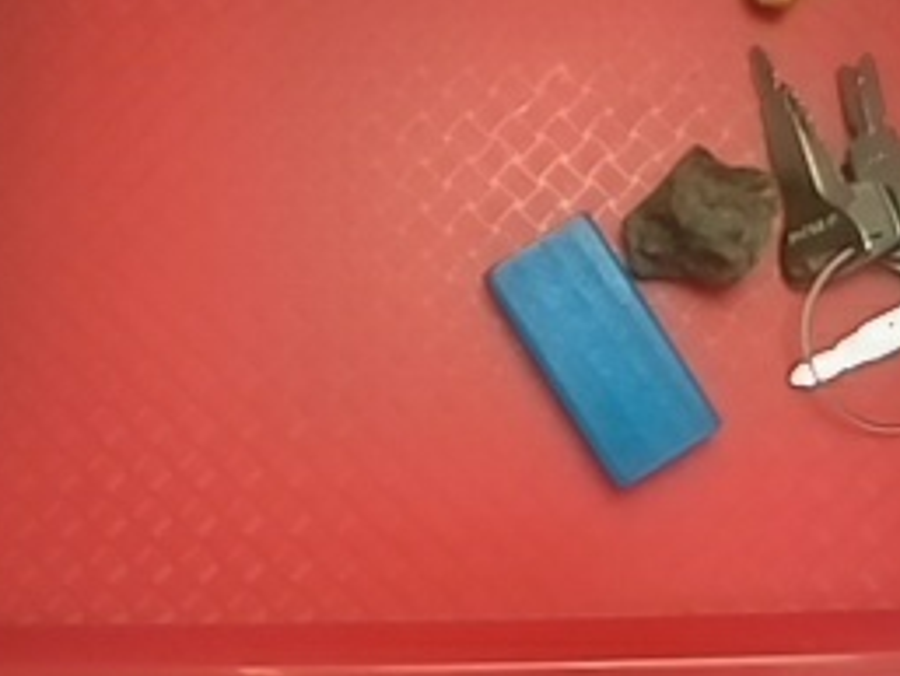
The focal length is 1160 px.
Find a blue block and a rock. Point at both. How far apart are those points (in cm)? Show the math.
Blue block: pixel (604, 359), depth: about 27.4 cm
Rock: pixel (702, 218), depth: about 25.7 cm
Difference across the image: about 3.7 cm
Depth difference = 27.4 - 25.7 = 1.7 cm
Total distance = sqrt(difference across the image^2 + depth difference^2) = sqrt(3.7^2 + 1.7^2) = 4.1 cm
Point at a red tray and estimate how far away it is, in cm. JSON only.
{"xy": [131, 78], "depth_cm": 29.0}
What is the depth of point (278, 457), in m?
0.284
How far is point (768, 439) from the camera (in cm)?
28.7
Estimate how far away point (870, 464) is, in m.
0.287
